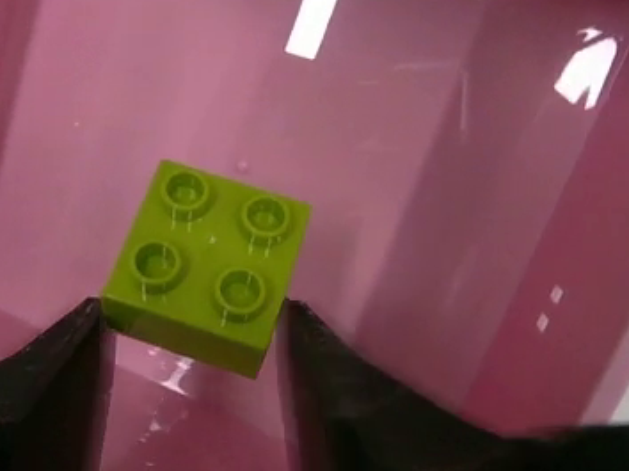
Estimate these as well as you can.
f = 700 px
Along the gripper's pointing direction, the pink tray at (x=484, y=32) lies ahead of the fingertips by 6.4 cm.
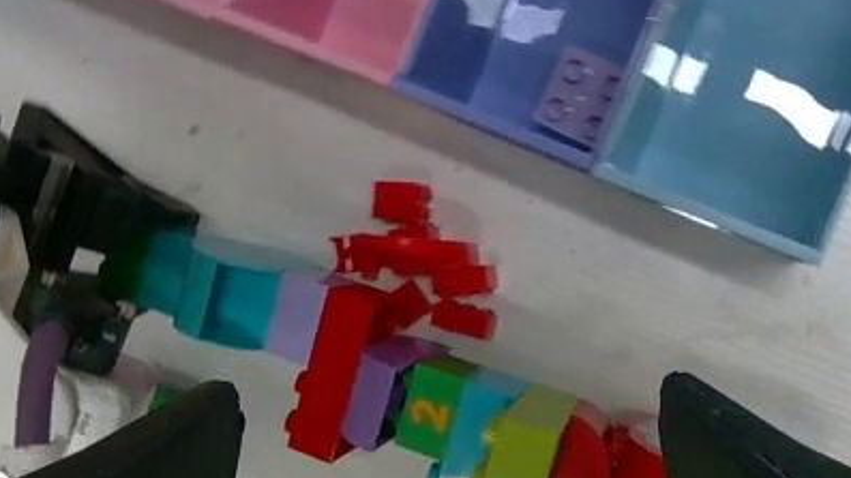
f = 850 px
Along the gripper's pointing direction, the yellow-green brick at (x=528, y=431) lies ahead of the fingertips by 5.8 cm.
